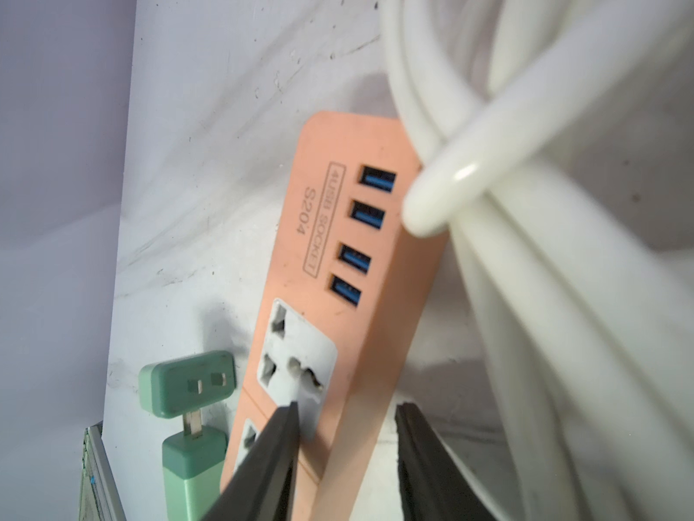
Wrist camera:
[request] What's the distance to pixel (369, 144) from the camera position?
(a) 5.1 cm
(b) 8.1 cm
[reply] (b)
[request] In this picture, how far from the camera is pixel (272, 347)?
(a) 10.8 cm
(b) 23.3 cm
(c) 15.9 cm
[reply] (a)
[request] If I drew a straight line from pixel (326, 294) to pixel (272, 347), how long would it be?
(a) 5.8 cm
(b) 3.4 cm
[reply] (b)
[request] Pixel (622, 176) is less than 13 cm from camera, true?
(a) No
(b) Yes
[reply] (b)
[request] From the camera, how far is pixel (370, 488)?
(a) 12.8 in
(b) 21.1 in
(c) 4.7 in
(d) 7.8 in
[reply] (c)
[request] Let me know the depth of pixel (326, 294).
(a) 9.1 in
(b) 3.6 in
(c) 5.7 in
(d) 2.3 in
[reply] (b)
